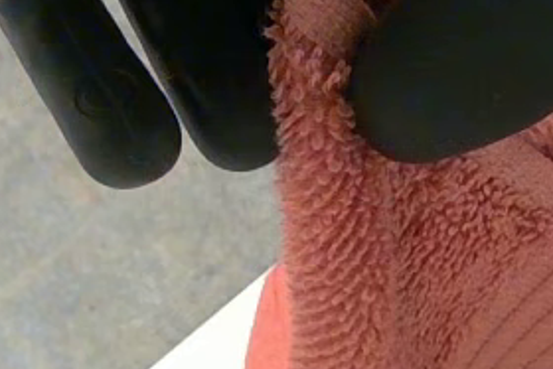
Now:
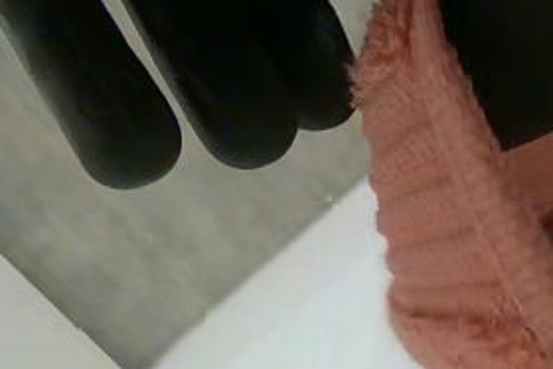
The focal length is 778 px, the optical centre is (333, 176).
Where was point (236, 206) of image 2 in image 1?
[71, 344]
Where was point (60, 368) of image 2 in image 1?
out of view
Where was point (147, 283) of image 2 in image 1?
out of view
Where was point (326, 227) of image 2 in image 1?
out of view
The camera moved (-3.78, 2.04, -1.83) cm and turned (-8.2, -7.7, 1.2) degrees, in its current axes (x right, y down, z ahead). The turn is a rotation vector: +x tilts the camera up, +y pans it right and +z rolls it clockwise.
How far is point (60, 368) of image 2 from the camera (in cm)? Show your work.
Same point in image 1: out of view, so can't triangulate
Depth ~ 59.1 cm
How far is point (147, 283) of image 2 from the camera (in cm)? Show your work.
Same point in image 1: out of view, so can't triangulate
Depth ~ 67.1 cm
